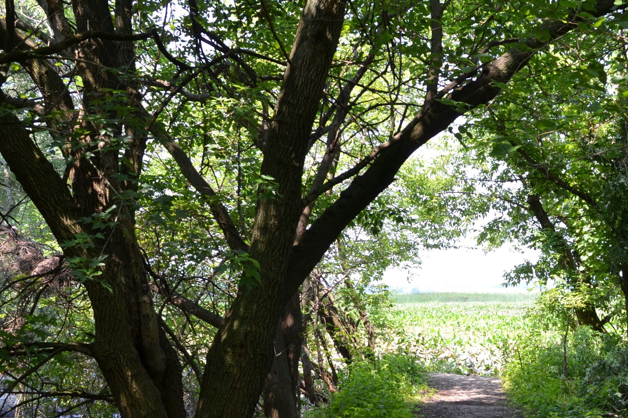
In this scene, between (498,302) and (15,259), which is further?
(498,302)

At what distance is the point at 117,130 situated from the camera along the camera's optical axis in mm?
4584

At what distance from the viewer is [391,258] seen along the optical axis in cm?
1430

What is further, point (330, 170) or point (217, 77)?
point (330, 170)

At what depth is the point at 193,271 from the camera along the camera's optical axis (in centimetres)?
537

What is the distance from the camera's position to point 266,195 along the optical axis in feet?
15.8

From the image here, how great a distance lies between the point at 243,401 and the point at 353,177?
2.34 meters

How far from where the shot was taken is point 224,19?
244 inches

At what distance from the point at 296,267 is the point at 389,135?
6.23ft

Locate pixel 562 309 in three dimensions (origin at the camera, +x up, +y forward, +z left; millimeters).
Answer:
(-2140, 14446, -5268)

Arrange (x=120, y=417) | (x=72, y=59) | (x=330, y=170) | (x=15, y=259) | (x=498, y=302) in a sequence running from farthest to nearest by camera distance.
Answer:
1. (x=498, y=302)
2. (x=15, y=259)
3. (x=330, y=170)
4. (x=120, y=417)
5. (x=72, y=59)

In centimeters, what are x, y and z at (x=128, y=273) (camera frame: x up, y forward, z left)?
(-47, 518, 129)

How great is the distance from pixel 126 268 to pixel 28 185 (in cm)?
82

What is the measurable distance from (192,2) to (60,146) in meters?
2.23

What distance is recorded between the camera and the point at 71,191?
540 cm

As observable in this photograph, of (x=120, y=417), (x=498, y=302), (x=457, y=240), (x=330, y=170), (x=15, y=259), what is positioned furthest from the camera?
(x=498, y=302)

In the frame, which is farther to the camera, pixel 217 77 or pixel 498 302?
pixel 498 302

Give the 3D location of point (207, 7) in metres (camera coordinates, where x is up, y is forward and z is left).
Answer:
(1.72, 6.44, 0.90)

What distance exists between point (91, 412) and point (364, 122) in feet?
12.0

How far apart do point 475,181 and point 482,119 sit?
28.3 feet

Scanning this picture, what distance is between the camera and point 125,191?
4.25 metres

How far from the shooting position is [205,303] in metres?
8.19

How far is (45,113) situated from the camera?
15.7ft
